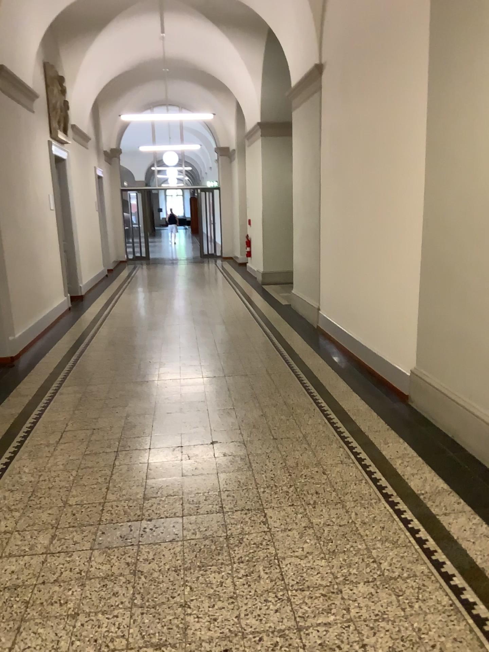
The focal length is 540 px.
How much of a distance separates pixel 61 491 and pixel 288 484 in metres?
1.22

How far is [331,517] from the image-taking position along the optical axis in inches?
103

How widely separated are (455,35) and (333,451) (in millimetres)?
2576

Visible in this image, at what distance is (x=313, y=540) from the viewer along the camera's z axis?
95.7 inches

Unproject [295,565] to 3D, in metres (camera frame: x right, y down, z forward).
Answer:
(0.21, 1.01, 2.26)

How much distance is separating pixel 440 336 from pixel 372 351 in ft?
4.11

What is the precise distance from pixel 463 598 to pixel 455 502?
0.72m

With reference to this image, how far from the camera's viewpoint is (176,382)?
470 cm

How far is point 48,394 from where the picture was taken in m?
4.43

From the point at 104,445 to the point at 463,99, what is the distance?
9.90 ft

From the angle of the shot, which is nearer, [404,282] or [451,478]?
[451,478]

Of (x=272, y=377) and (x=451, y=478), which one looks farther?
(x=272, y=377)

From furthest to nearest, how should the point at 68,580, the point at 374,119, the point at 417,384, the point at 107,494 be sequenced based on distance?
the point at 374,119 → the point at 417,384 → the point at 107,494 → the point at 68,580

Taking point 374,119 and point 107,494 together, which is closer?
point 107,494

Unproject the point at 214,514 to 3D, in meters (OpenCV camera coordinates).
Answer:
(-0.16, 0.94, 2.66)

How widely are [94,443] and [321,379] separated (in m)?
2.06

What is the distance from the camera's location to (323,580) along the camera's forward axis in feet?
7.10

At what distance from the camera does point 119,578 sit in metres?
2.21

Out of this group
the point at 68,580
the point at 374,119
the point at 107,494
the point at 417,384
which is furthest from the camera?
the point at 374,119

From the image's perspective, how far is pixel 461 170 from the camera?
322 centimetres

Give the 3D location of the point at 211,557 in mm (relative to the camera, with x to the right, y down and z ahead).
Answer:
(-147, 1008, 2332)

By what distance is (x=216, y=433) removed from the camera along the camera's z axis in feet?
11.9

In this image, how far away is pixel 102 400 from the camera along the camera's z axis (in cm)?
429
